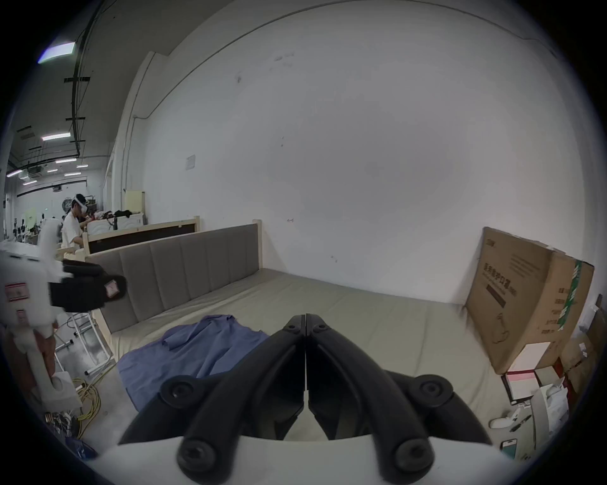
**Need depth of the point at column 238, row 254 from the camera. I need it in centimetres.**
115.4 cm

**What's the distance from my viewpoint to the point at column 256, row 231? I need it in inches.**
51.2 in

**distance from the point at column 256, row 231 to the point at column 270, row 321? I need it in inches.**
29.1 in

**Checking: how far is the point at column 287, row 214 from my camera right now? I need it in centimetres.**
123.9 cm

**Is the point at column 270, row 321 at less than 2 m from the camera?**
Yes

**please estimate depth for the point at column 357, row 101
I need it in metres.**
0.862 m

